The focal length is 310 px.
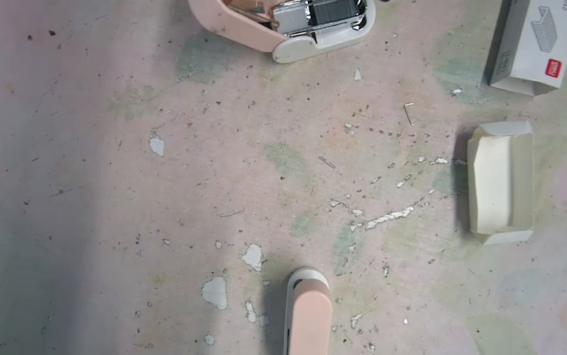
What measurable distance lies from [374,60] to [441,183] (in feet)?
0.281

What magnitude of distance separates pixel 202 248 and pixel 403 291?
138 mm

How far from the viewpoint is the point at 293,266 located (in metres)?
0.205

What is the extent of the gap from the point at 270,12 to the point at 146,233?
148 mm

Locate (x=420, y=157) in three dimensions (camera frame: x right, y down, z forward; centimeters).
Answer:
(8.8, -1.0, 21.0)

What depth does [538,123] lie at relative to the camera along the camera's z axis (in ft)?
0.690

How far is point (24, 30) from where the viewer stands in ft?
0.698

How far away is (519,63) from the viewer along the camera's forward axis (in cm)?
19.5

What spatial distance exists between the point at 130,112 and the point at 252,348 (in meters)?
0.168

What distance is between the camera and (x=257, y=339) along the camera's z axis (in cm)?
20.2

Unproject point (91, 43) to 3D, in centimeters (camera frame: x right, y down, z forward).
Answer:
(-12.4, -7.8, 21.2)

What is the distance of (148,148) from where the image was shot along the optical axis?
0.209m

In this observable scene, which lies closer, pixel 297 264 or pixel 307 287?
pixel 307 287

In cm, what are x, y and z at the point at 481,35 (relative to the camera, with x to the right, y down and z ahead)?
(12.3, -8.0, 21.4)

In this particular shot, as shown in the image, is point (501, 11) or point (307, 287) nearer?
point (307, 287)

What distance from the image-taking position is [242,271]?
205 millimetres

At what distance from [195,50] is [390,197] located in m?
0.154

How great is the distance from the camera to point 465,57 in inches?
8.38

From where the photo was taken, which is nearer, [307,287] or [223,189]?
[307,287]

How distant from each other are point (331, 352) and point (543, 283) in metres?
0.147

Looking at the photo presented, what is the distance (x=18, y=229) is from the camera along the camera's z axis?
0.205m
